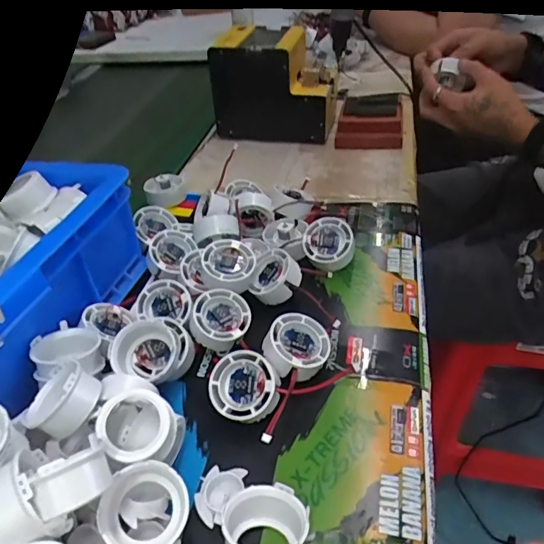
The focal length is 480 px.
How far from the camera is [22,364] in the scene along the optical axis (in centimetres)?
38.5

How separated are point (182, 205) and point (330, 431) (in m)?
0.396

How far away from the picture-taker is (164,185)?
655mm

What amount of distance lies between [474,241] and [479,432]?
701 mm

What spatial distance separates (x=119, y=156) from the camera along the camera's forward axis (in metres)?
0.873

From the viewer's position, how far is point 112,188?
1.523 ft

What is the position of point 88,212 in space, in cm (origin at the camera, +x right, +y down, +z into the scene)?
(-16.9, -5.5, 44.2)

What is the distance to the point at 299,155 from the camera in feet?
2.508

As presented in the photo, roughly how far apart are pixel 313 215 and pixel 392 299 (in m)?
0.196

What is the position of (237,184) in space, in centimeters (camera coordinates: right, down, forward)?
(-4.4, -11.4, 62.1)

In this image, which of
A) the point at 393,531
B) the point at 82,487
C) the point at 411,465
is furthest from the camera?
the point at 411,465

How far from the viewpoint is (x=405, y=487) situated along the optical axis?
1.103 feet

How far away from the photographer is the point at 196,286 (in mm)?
486

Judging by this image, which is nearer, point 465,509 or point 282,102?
point 282,102

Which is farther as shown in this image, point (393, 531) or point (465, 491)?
point (465, 491)

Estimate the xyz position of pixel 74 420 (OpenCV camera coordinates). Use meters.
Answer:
(-0.142, 0.106, 0.345)

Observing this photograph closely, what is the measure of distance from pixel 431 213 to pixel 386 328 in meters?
0.532

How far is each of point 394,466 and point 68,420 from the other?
0.779 ft

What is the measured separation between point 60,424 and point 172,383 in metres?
0.110

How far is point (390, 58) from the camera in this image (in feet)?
4.385

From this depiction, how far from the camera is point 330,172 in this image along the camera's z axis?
0.721m

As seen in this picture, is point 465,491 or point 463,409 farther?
point 465,491

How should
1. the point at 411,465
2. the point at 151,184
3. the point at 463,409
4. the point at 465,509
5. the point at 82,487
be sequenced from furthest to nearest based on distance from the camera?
the point at 465,509 → the point at 463,409 → the point at 151,184 → the point at 411,465 → the point at 82,487
